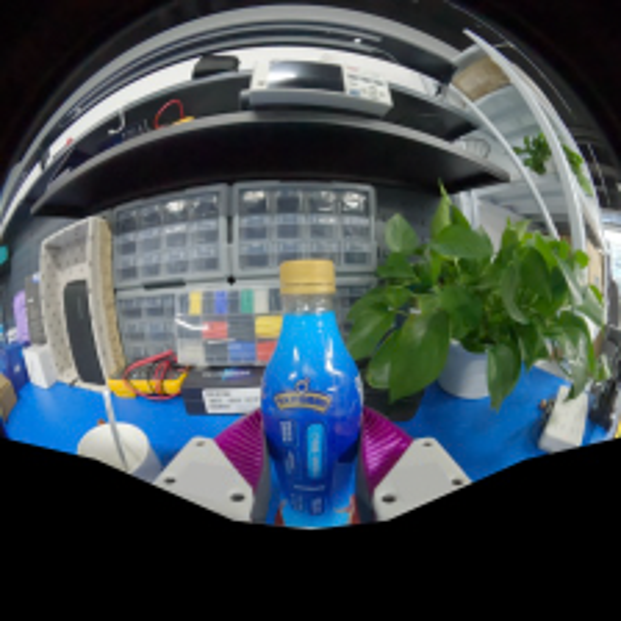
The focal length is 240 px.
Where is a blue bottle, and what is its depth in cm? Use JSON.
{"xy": [311, 400], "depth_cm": 9.6}
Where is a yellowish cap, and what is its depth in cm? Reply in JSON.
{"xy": [311, 275], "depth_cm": 10.3}
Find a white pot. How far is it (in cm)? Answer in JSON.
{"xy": [464, 375], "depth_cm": 32.0}
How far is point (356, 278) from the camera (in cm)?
46.0
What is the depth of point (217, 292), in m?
0.390
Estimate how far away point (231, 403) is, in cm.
32.7
